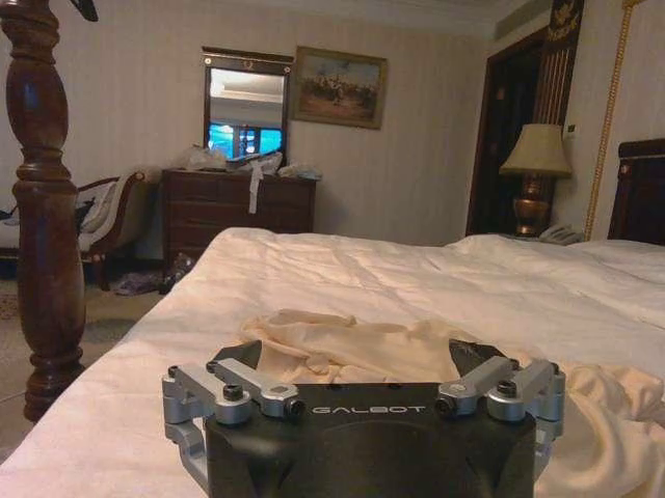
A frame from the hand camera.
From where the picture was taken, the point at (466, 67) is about 12.6 feet away.
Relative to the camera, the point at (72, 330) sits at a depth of 2.4 feet.
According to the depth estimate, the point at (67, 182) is 2.2 feet from the camera.
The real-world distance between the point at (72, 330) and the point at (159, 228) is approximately 10.2 feet.
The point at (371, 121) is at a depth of 12.4 feet.
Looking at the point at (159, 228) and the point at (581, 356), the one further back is the point at (159, 228).
